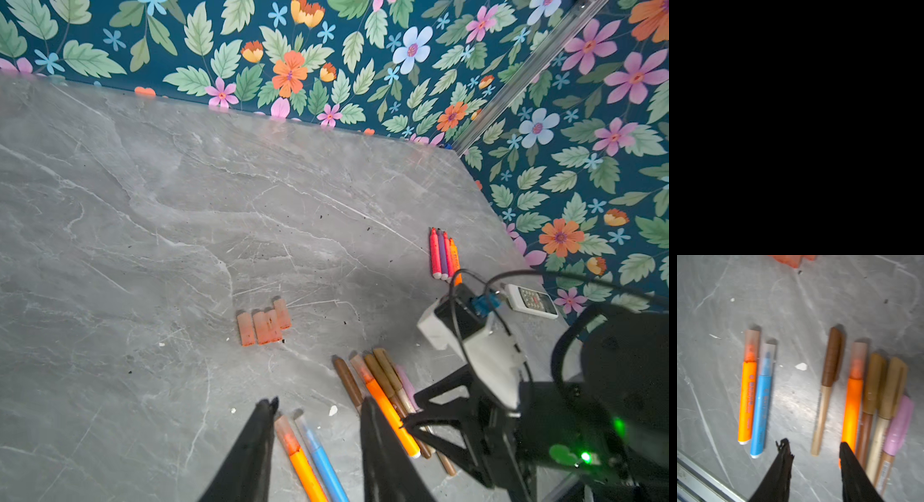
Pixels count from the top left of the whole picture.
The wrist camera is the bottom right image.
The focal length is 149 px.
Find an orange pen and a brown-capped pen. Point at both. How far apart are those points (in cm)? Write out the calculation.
Orange pen: pixel (747, 402), depth ≈ 18.0 cm
Brown-capped pen: pixel (826, 386), depth ≈ 16.0 cm
Offset in the image plane ≈ 9.6 cm
Depth offset = 18.0 − 16.0 = 2.0 cm
Total distance = √(offset in the image plane² + depth offset²) = √(9.6² + 2.0²) = 9.8 cm
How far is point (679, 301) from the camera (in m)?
0.205
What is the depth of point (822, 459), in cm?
17.7
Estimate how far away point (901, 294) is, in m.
0.148
